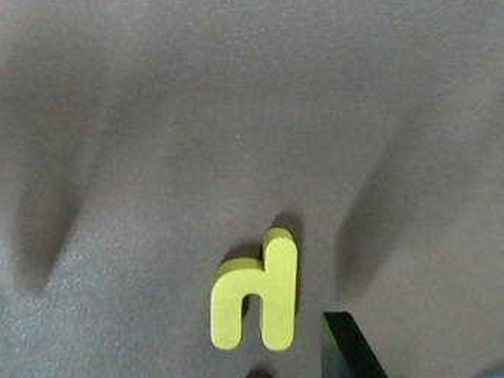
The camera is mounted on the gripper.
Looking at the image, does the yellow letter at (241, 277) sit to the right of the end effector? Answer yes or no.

Yes

